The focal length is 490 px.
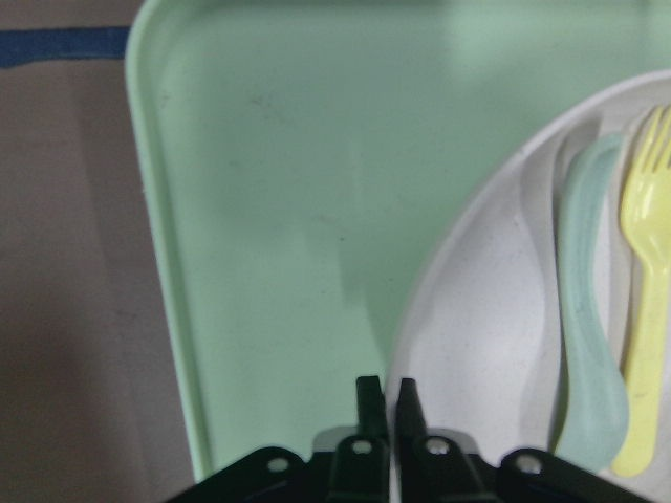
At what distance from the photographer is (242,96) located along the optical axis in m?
0.184

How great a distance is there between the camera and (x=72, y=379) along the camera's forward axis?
0.605ft

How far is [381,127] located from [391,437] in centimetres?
12.4

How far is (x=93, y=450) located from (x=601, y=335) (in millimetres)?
205

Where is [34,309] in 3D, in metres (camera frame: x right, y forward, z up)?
(-0.111, 0.175, -0.021)

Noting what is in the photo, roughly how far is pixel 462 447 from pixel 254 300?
11.5 cm

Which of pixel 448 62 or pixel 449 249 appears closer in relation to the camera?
pixel 449 249

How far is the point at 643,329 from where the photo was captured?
0.655 ft

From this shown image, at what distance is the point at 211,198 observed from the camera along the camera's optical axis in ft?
0.615

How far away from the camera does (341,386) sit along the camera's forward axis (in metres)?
0.222

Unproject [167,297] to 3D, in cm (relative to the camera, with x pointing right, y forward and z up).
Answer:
(-6.8, 18.9, -1.8)

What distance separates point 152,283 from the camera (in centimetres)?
18.7

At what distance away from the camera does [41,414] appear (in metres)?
0.183

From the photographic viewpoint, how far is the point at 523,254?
0.178 metres

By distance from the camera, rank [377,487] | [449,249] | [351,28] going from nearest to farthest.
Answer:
[377,487]
[449,249]
[351,28]

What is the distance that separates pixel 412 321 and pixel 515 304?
44mm

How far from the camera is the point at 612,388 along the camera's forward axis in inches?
7.79

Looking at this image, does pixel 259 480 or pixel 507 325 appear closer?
pixel 259 480

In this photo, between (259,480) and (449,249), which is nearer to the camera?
(259,480)

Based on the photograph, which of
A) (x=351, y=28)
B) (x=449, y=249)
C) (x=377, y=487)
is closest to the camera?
(x=377, y=487)

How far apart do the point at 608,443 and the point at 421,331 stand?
0.102 meters

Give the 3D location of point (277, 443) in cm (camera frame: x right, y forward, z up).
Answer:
(-2.9, 21.4, -8.4)

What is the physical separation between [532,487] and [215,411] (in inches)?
5.64
